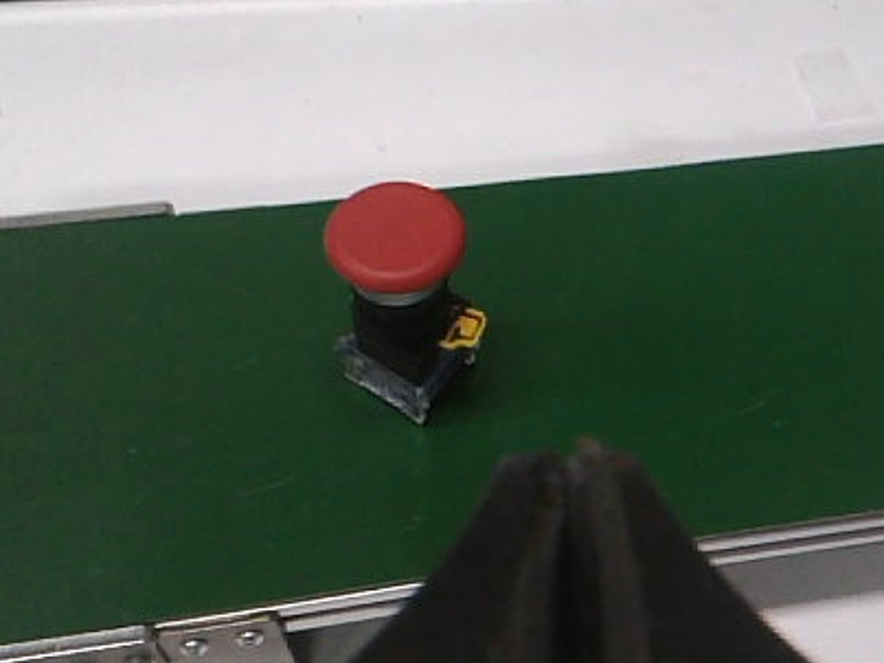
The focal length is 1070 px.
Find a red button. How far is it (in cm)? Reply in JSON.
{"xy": [393, 238], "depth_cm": 29.7}
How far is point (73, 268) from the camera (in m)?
0.371
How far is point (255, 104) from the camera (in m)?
0.513
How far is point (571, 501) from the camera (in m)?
0.109
